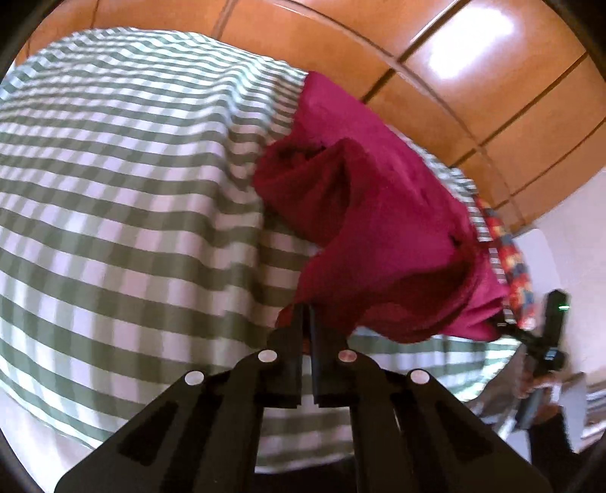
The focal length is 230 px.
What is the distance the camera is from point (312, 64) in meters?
0.40

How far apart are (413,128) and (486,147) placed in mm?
295

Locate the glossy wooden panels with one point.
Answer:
[466, 49]

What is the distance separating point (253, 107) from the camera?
0.23 meters

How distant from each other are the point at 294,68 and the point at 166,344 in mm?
475

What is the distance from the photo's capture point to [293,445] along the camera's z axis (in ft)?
0.34

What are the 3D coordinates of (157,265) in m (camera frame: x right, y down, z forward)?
(-0.081, 0.005, 0.113)

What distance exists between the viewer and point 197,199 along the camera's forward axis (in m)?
0.14

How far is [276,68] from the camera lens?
0.31m

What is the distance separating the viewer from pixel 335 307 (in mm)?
122

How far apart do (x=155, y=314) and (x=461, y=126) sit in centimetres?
77.9

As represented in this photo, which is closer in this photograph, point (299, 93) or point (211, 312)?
point (211, 312)

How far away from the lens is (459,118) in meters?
0.47

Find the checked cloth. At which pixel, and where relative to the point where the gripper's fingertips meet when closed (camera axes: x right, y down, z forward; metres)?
(114, 190), offset (-0.129, -0.080, -0.013)

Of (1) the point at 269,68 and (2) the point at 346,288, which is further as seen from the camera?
(1) the point at 269,68

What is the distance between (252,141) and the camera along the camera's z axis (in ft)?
0.65

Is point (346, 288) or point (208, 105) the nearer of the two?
point (346, 288)

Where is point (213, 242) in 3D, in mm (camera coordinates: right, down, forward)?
(-55, -8, 138)

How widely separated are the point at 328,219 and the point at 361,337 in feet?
0.29
